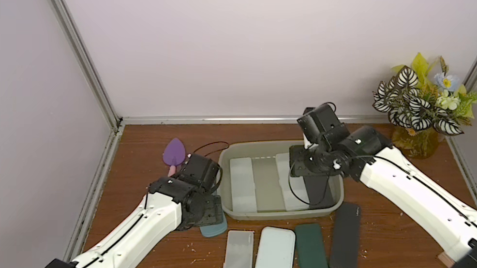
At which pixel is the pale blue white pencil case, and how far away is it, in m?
(275, 257), 0.888 m
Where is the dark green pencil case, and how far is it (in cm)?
(312, 251), 90.2 cm
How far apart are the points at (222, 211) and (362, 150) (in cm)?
39.0
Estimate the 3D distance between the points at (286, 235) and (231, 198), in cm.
19.7
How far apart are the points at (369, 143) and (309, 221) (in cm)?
46.9
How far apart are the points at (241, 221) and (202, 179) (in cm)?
33.9
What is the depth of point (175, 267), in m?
0.914
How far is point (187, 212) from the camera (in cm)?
62.5
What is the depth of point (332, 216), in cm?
98.6
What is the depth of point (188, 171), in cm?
68.7
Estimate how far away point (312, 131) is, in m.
0.630
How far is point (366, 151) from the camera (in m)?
0.554
